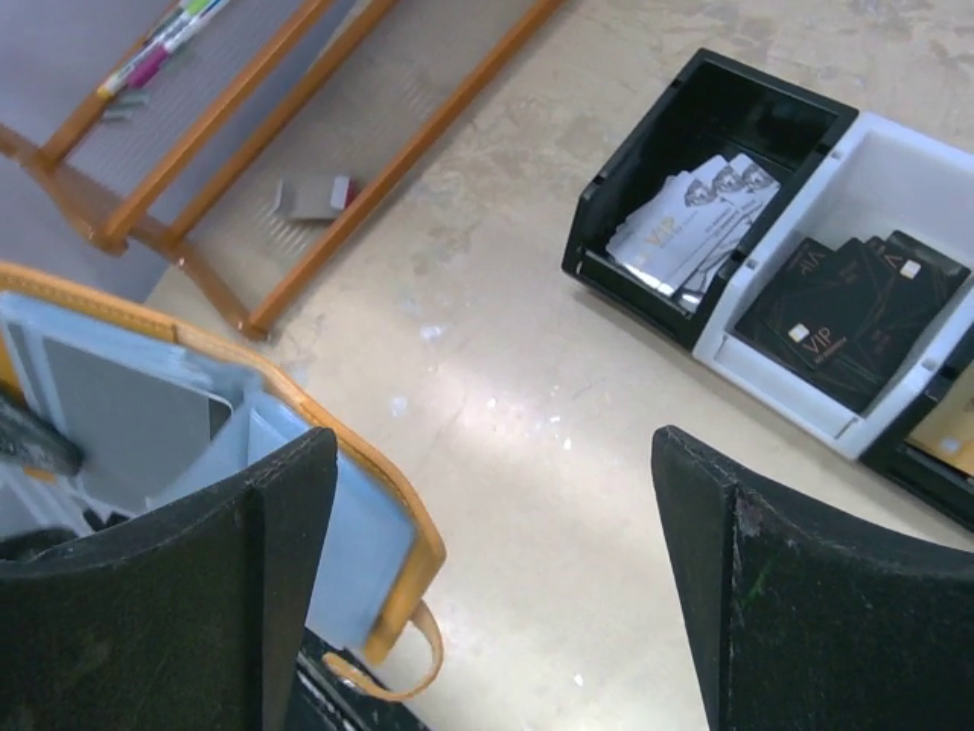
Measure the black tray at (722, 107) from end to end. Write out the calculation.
Real size ≈ 18.2 cm
Edges: (616, 300), (774, 78)
Apparent size = √((774 − 616)² + (300 − 78)²) = 272 px
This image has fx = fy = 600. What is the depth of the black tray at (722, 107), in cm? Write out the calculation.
Depth = focal length × real size ÷ apparent size = 600 × 18.2 ÷ 272 = 40.1 cm
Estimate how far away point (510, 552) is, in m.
0.45
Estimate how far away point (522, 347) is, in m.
0.49
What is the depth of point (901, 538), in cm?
7.8
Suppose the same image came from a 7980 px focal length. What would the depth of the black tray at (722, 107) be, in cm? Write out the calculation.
Depth = focal length × real size ÷ apparent size = 7980 × 18.2 ÷ 272 = 534.0 cm
